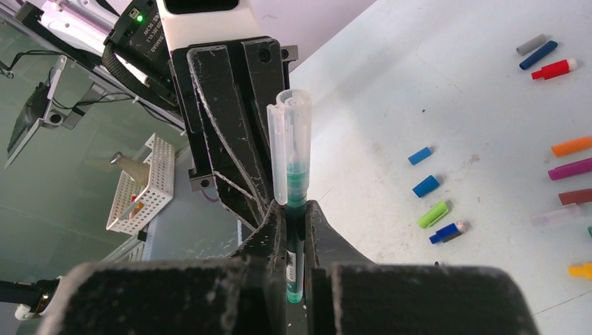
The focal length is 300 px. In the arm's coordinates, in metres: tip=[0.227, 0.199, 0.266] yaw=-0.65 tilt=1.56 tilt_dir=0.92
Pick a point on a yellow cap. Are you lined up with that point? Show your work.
Yellow cap: at (578, 271)
Spot straight below the gripper: (452, 308)
Gap right in the picture ≈ 0.111 m
Gap up in the picture ≈ 0.011 m
Picture right, in the arm's axes = (cos(yaw), sin(yaw)) = (cos(-0.65), sin(-0.65)) = (0.796, -0.605)
Picture up, in the arm's axes = (-sin(yaw), cos(yaw)) = (0.605, 0.796)
Move = gap right × picture right + gap up × picture up = 0.111 × (0.796, -0.605) + 0.011 × (0.605, 0.796) = (0.095, -0.058) m
Goal = tip + move = (0.227, 0.199) + (0.095, -0.058) = (0.322, 0.141) m
Distance to move = √(0.095² + (-0.058)²) = 0.111 m
Lined up (within 0.02 m)? 0.111 ≥ 0.02, so no
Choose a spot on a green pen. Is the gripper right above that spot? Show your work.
Green pen: at (288, 113)
Spot straight below the gripper: (452, 308)
Gap right in the picture ≈ 0.040 m, after correcting for the viewing angle (in raw pixels, the point is left of the landing spot)
Gap up in the picture ≈ -0.012 m, after correcting for the viewing angle (in raw pixels, the point is above the landing spot)
Picture right, in the arm's axes = (cos(yaw), sin(yaw)) = (cos(-0.65), sin(-0.65)) = (0.796, -0.605)
Picture up, in the arm's axes = (-sin(yaw), cos(yaw)) = (0.605, 0.796)
Move = gap right × picture right + gap up × picture up = 0.040 × (0.796, -0.605) + (-0.012) × (0.605, 0.796) = (0.025, -0.034) m
Goal = tip + move = (0.227, 0.199) + (0.025, -0.034) = (0.252, 0.165) m
Distance to move = √(0.025² + (-0.034)²) = 0.042 m
Lined up (within 0.02 m)? 0.042 ≥ 0.02, so no
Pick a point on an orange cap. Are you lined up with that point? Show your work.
Orange cap: at (578, 144)
Spot straight below the gripper: (452, 308)
Gap right in the picture ≈ 0.167 m
Gap up in the picture ≈ 0.127 m
Picture right, in the arm's axes = (cos(yaw), sin(yaw)) = (cos(-0.65), sin(-0.65)) = (0.796, -0.605)
Picture up, in the arm's axes = (-sin(yaw), cos(yaw)) = (0.605, 0.796)
Move = gap right × picture right + gap up × picture up = 0.167 × (0.796, -0.605) + 0.127 × (0.605, 0.796) = (0.210, 0.000) m
Goal = tip + move = (0.227, 0.199) + (0.210, 0.000) = (0.437, 0.199) m
Distance to move = √(0.210² + 0.000²) = 0.210 m
Lined up (within 0.02 m)? 0.210 ≥ 0.02, so no
